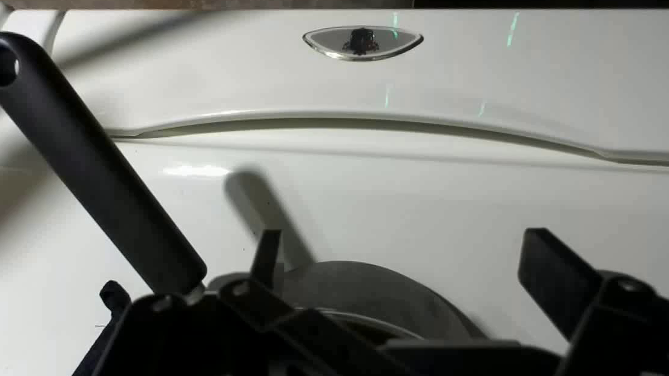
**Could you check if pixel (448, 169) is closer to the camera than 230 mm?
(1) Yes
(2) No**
2

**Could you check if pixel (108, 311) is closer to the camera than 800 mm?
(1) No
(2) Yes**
2

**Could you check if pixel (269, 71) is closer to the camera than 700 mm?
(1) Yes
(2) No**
1

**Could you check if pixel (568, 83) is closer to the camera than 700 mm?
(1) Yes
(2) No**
1

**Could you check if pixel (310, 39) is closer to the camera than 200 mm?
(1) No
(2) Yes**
1

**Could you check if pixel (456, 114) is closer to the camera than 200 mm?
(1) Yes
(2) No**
2

